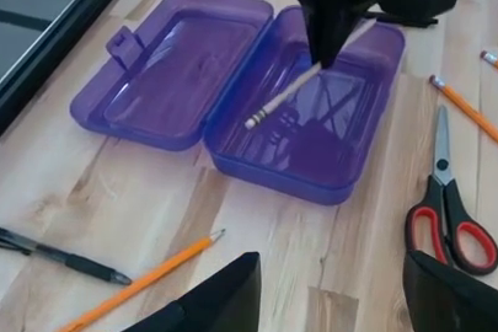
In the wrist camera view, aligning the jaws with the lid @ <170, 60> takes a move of 6.0 in to the left and 2.0 in up.
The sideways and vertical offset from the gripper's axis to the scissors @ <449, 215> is 4.6 in to the right and 2.9 in down.
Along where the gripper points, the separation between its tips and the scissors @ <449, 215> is 8.7 in.
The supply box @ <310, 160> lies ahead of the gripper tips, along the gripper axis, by 10.5 in.
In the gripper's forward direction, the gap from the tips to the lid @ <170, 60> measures 14.3 in.
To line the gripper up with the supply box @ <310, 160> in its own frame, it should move 0.1 in to the left and 1.4 in down.
